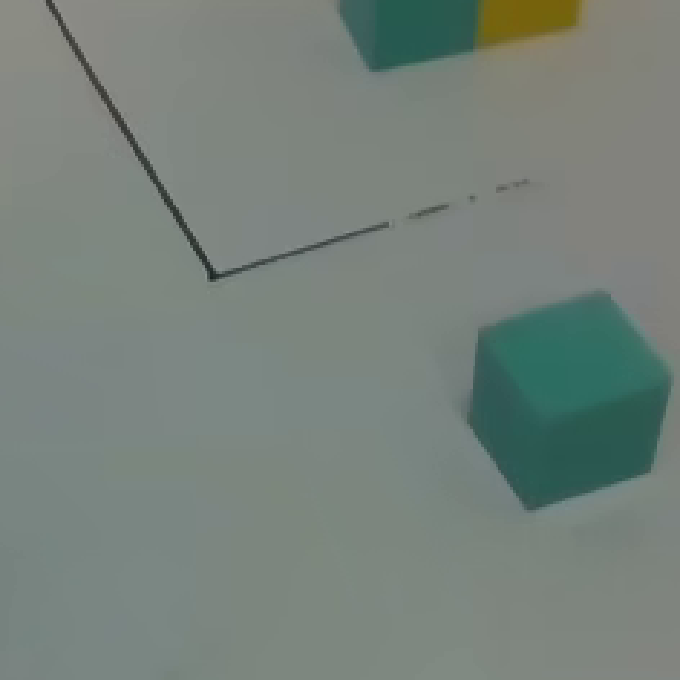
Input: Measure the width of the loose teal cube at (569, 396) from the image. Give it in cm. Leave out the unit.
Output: 5.8
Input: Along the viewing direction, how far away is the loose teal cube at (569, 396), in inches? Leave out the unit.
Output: 18.6
